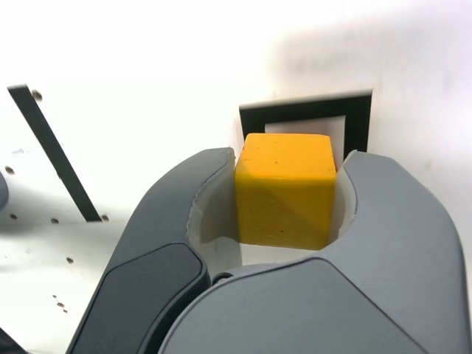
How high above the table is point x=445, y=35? 0.0 centimeters
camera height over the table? 21.6 centimeters
